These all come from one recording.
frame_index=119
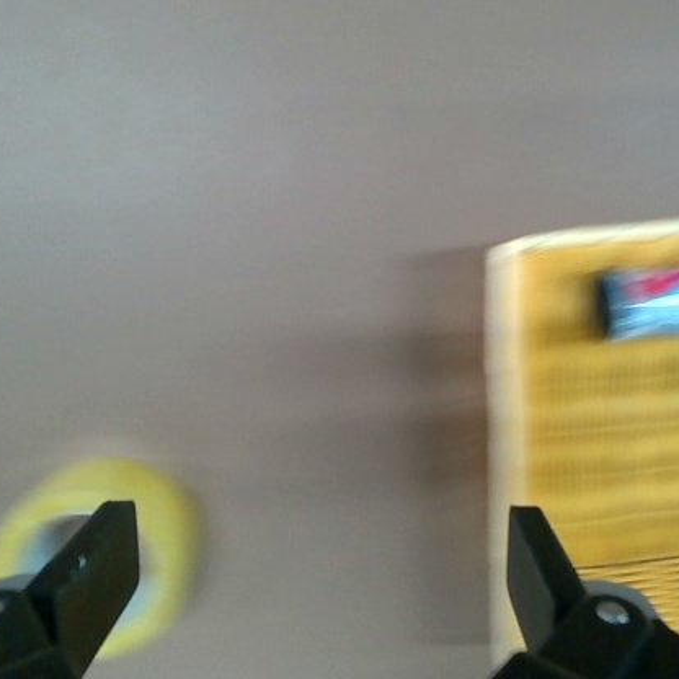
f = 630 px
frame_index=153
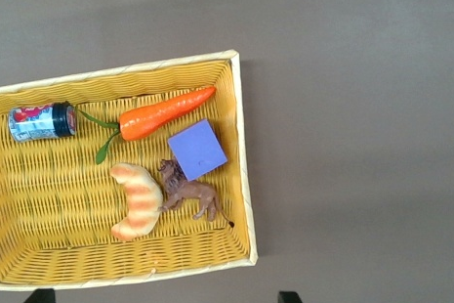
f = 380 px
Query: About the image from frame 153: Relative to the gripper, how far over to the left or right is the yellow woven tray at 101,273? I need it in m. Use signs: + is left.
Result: 0.12
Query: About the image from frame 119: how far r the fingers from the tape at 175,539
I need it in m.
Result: 0.30
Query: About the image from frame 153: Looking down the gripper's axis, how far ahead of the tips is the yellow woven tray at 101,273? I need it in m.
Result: 0.37
